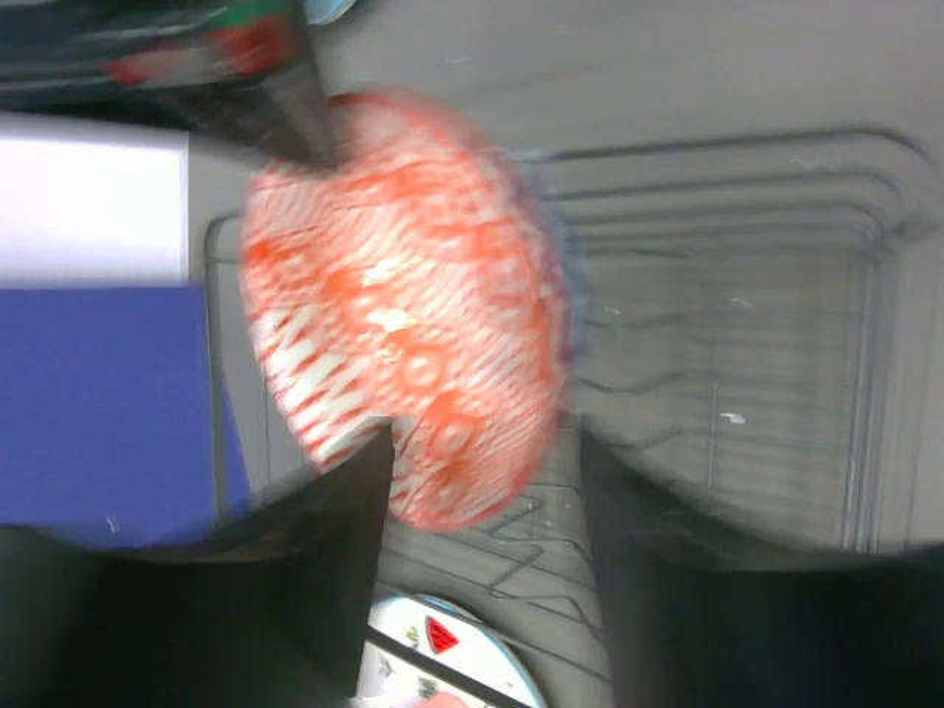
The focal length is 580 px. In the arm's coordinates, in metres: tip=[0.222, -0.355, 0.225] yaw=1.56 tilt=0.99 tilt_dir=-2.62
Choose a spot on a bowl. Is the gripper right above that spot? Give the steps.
Bowl: pixel (404, 294)
Spot straight below the gripper: (503, 424)
Gap right in the image ≈ -0.032 m
Gap up in the image ≈ 0.036 m
Image right, in the arm's axes = (cos(yaw), sin(yaw)) = (cos(1.56), sin(1.56)) = (0.011, 1.000)
Image up, in the arm's axes = (-sin(yaw), cos(yaw)) = (-1.000, 0.011)
Move = gap right · image right + gap up · image up = -0.032 · (0.011, 1.000) + 0.036 · (-1.000, 0.011) = (-0.036, -0.032) m
New position = tip + move = (0.222, -0.355) + (-0.036, -0.032) = (0.186, -0.387) m
Distance to move = √((-0.036)² + (-0.032)²) = 0.048 m
Lined up (within 0.02 m)? 0.048 ≥ 0.02, so no
